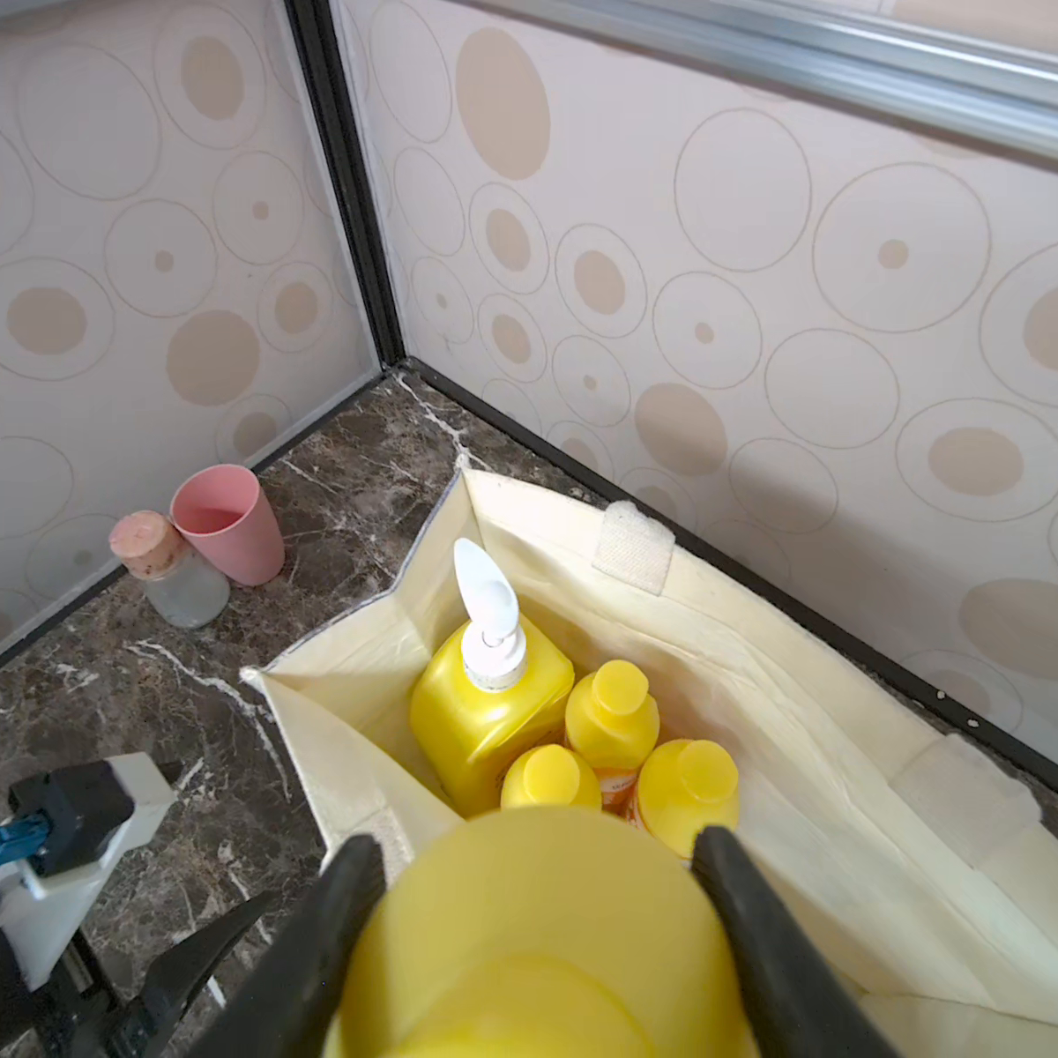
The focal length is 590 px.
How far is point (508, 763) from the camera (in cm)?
33.1
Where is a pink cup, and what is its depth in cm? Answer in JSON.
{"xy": [243, 531], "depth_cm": 53.9}
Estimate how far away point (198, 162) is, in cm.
55.4
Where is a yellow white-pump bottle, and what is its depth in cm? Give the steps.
Location: (490, 692)
Endpoints: (427, 666), (564, 706)
Size in pixels = √((564 - 427)² + (706 - 666)²) = 143 px
True size ≈ 8.0 cm
Distance = focal length · true size / size in pixels = 590 · 8.0 / 143 = 33.0 cm
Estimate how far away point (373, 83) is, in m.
0.580
